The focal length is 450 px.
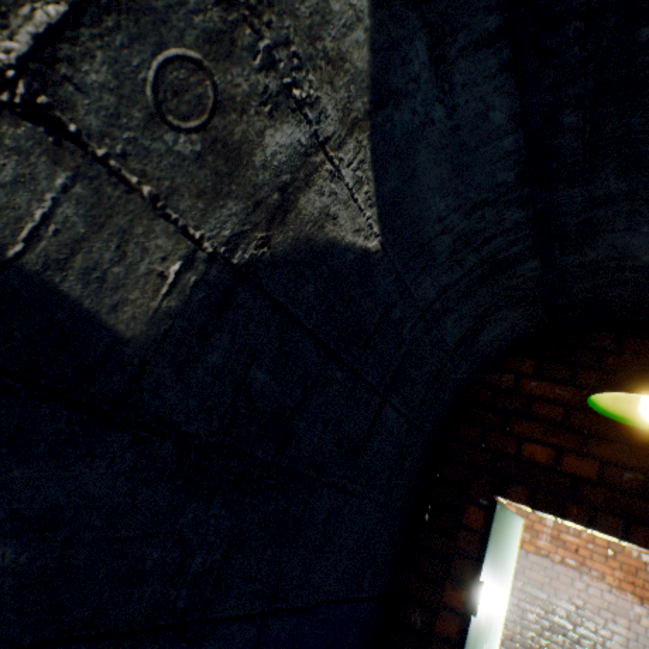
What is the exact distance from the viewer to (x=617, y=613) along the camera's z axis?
17.3ft

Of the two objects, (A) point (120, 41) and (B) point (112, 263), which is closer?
(A) point (120, 41)

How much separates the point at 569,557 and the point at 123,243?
263 inches

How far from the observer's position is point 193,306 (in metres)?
0.87

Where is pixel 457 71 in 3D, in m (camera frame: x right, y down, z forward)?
(0.30, -0.58, 0.97)

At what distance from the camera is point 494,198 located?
133 cm

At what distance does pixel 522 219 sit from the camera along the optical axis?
144cm

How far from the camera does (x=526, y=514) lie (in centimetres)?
603

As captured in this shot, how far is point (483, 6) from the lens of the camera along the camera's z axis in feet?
2.82

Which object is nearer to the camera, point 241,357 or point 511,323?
point 241,357

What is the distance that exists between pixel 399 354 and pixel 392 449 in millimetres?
425

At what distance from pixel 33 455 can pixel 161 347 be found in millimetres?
237

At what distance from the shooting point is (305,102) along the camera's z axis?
34.0 inches

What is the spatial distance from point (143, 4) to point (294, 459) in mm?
1038

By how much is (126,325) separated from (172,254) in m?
0.14

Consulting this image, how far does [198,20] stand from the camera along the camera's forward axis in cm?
68

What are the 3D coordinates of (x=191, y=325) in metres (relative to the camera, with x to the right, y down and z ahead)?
(-0.25, 0.00, 0.87)

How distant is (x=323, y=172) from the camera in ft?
3.23

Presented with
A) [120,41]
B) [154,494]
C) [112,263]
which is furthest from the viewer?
[154,494]

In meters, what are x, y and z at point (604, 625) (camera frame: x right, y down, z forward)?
(3.25, 3.46, 5.28)

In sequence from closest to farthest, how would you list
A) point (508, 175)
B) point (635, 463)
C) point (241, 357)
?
point (241, 357)
point (508, 175)
point (635, 463)

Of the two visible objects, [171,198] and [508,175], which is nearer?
[171,198]

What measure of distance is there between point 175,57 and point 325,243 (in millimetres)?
518
